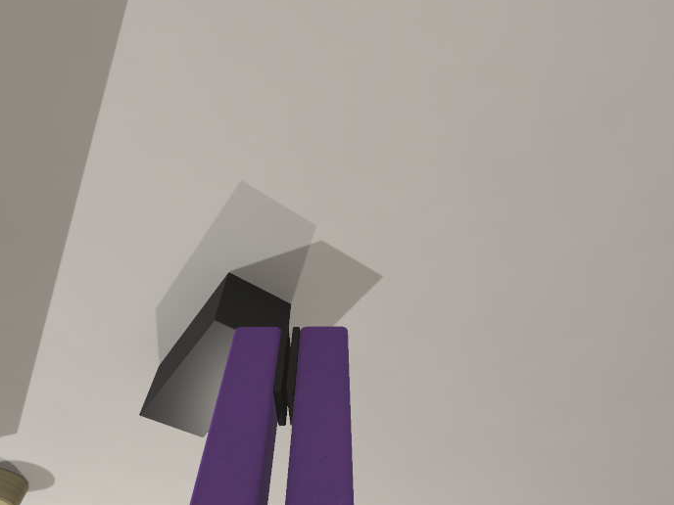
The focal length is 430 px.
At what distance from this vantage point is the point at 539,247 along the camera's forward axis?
0.830ft

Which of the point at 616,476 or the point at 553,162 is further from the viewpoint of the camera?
the point at 616,476

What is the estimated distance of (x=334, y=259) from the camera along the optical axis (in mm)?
256

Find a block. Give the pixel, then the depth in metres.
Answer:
(206,354), 0.242 metres

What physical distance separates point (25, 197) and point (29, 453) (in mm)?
272

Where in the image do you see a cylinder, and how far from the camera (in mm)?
[2, 490], 376 mm

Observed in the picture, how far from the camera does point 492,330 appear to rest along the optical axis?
0.29 meters

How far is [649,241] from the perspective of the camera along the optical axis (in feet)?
0.83

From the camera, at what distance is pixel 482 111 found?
20.5 cm

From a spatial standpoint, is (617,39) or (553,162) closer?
(617,39)

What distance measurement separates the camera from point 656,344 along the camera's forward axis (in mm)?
304

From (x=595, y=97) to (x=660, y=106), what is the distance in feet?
0.11

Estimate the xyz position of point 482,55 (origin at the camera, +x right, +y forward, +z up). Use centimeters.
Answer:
(6.5, 19.1, 8.8)

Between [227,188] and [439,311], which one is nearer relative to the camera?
[227,188]

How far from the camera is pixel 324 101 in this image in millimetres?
201

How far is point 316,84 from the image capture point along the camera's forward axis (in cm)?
19.7

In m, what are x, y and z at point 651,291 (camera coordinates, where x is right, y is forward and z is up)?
(0.202, 0.275, -0.025)

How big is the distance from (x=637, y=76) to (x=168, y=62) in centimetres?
21.4

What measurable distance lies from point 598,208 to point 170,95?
9.12 inches
